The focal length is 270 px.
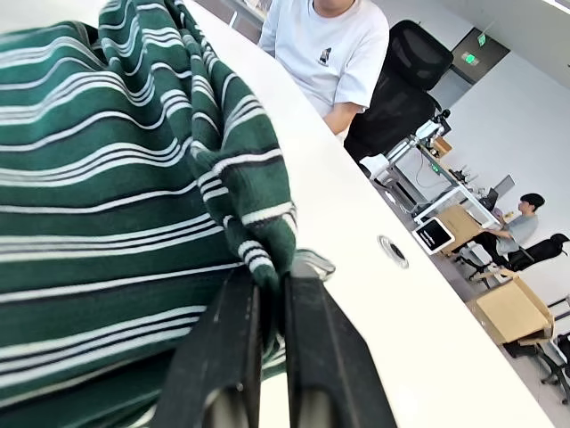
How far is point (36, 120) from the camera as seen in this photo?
12.5 centimetres

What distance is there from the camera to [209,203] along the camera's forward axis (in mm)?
94

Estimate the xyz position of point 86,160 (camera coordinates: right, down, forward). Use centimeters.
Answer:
(-8.4, -3.1, 11.6)

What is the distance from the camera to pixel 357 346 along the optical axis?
6.0cm

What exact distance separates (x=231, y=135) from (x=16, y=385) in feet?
0.337

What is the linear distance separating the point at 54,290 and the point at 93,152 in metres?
0.061

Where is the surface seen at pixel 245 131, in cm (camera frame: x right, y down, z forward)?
(-1.2, -3.4, 8.9)

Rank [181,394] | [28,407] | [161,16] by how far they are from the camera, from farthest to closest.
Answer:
[161,16] > [28,407] > [181,394]

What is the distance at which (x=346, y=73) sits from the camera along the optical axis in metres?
0.888

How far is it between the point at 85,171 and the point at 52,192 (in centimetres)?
1.5

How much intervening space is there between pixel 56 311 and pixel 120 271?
22mm

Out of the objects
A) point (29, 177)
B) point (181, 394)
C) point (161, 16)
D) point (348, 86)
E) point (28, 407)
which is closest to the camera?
point (181, 394)

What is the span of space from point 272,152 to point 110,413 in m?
0.094

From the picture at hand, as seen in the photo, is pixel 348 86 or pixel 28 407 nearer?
pixel 28 407

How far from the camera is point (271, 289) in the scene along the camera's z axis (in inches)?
2.94

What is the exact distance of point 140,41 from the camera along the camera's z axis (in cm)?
15.4

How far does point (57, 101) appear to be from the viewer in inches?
5.11

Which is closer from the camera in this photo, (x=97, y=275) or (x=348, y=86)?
(x=97, y=275)

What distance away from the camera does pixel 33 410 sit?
0.261 feet

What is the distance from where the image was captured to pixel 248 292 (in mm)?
70

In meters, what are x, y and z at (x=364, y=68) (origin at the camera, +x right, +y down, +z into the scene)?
(0.268, -0.536, 0.876)

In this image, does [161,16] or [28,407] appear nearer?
[28,407]
